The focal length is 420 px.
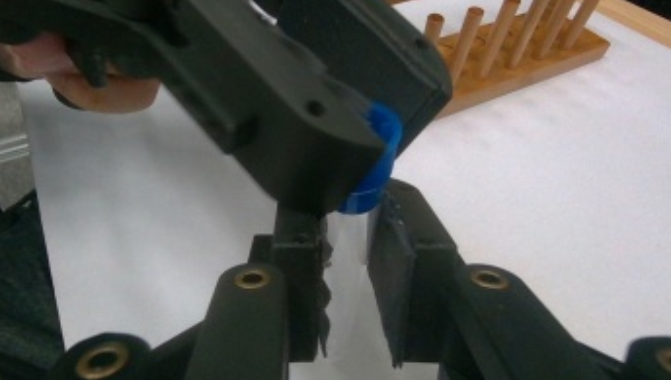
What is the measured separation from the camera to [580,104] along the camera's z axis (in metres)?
0.328

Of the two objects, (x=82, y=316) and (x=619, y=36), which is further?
(x=619, y=36)

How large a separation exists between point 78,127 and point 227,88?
0.806 feet

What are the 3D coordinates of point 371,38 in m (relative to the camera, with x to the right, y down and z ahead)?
(0.008, -0.033, 0.091)

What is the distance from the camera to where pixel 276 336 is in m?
0.058

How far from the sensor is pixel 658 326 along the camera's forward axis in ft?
0.707

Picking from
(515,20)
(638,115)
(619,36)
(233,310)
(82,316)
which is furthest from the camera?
(619,36)

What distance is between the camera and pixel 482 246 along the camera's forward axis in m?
0.237

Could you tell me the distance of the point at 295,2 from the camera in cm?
10.2

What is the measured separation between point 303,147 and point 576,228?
0.227 m

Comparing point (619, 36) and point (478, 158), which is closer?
point (478, 158)

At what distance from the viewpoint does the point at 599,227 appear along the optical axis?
25.3cm

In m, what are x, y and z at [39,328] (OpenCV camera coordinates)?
(-0.171, 0.080, 0.230)

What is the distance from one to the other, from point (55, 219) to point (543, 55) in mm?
353

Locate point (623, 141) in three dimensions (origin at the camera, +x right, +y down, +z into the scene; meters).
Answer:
(0.196, -0.033, 0.304)

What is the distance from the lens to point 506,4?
10.72 inches

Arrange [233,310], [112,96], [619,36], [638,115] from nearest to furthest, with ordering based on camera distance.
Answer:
[233,310]
[112,96]
[638,115]
[619,36]

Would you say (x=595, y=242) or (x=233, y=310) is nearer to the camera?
(x=233, y=310)

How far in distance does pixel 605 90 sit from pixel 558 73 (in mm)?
36

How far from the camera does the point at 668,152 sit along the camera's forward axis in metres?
0.299

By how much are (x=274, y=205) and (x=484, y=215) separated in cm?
12.2

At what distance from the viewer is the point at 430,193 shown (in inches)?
10.18

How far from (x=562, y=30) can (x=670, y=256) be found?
0.194 m
